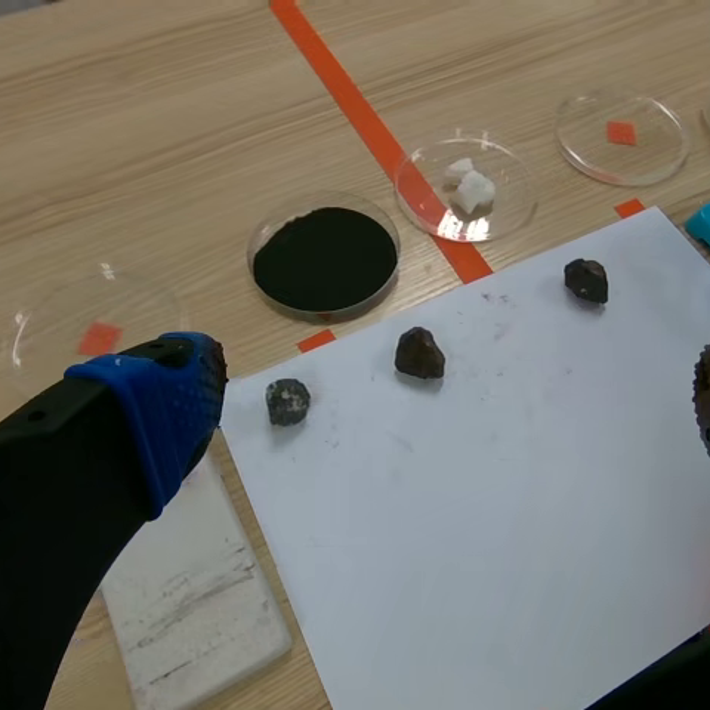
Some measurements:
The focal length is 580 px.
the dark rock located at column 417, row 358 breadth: 2 cm.
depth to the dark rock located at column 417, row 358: 30 cm.
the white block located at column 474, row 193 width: 2 cm.
